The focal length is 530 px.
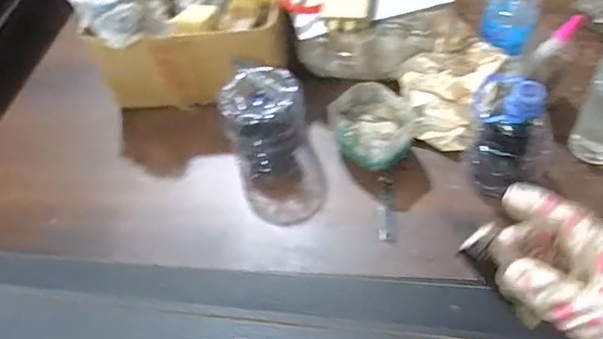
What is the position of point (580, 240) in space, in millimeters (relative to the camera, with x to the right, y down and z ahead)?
(171, 43, 304)

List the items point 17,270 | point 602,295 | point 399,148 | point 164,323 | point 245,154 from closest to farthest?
point 602,295 → point 164,323 → point 17,270 → point 399,148 → point 245,154

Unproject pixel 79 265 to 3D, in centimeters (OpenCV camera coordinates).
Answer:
(-22.6, 10.3, 58.4)

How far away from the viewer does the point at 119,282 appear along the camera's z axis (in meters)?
0.563

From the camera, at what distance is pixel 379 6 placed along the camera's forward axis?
0.725 meters

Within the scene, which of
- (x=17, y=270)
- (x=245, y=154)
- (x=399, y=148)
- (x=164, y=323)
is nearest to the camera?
(x=164, y=323)

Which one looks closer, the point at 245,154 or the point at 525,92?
the point at 525,92

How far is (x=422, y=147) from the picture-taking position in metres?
0.703

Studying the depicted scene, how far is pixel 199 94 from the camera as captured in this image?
0.781 meters

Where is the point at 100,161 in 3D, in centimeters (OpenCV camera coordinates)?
(-26.1, -0.6, 76.0)

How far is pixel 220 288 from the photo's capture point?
21.56 inches

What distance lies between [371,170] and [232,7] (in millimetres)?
284

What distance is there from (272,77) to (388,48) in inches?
6.94

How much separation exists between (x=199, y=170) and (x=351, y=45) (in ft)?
0.853

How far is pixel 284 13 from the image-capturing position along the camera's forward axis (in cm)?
73.5

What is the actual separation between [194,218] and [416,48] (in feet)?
1.189

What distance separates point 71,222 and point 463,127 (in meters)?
0.512

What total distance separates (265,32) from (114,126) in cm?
25.3

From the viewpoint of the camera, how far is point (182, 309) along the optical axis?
529mm

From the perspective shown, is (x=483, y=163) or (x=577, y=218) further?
(x=483, y=163)

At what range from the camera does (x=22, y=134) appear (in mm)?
805

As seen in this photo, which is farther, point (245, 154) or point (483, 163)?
point (245, 154)

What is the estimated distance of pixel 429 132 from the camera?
68.8 centimetres
